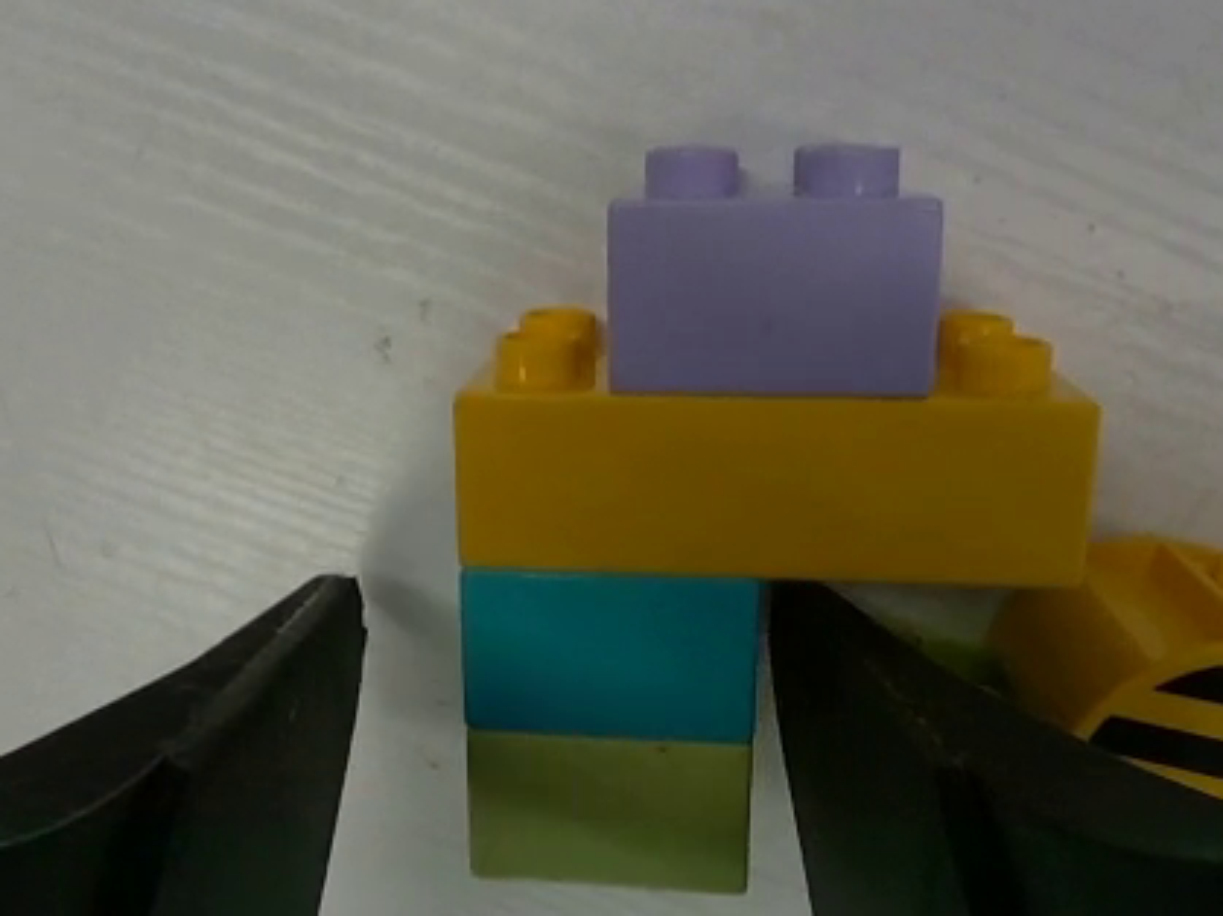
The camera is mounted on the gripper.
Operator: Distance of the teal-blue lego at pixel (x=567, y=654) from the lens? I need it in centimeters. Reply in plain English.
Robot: Along the camera's viewing axis, the teal-blue lego at pixel (x=567, y=654) is 12.2cm out.
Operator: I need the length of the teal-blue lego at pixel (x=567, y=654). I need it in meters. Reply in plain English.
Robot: The real-world length of the teal-blue lego at pixel (x=567, y=654) comes to approximately 0.031m.
